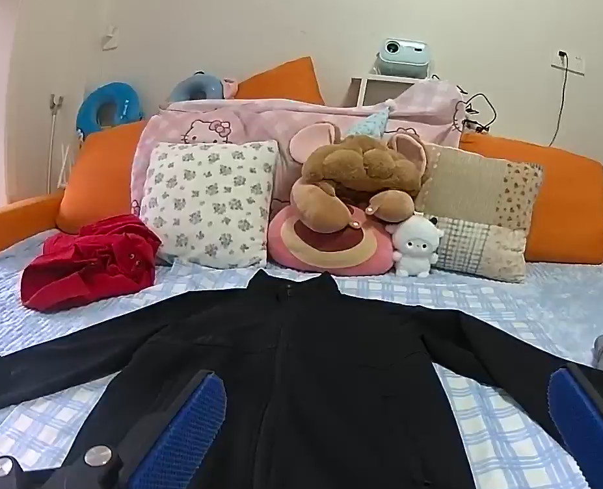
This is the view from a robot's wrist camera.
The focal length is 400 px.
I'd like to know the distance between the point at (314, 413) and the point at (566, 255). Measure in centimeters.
108.3 centimeters.
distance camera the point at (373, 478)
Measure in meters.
0.351 meters.
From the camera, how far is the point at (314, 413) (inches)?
18.0 inches.
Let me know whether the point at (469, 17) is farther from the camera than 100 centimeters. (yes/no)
Yes.
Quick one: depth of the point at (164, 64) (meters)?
1.523 meters.
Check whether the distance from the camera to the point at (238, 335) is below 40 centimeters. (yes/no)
No.
